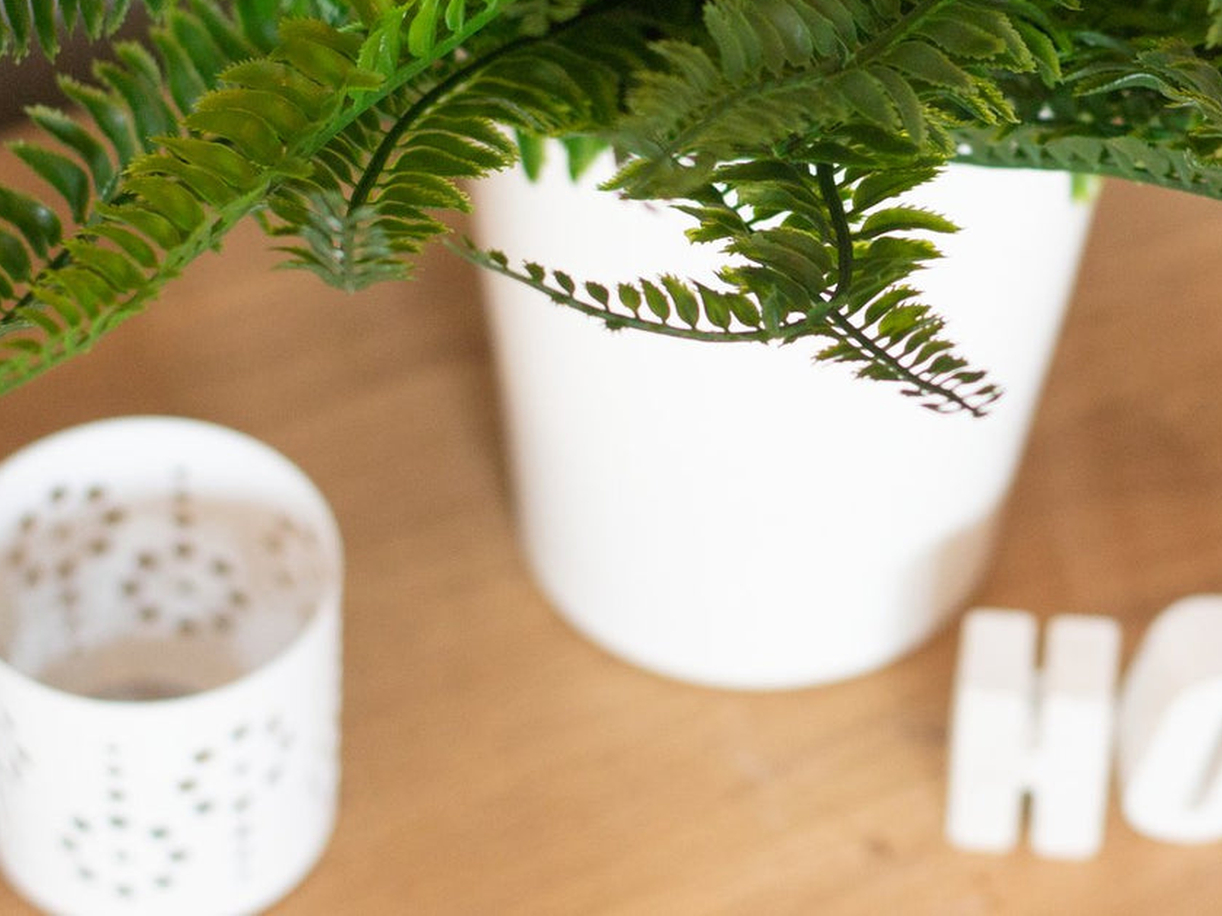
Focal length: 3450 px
Please identify which of the green fern frond at [242, 153] and the white plant pot at [763, 441] is nearest the camera.
The green fern frond.

The white decorative letter at [1033, 731] length?
0.054 metres.

Grasp planning: width of the white plant pot at [763, 441]?
0.119 metres.

The white decorative letter at [1033, 731] — how wide is it in reality?
0.037 metres.

What's the distance between the green fern frond at [242, 153] and the white plant pot at [763, 441]?
0.173 metres.

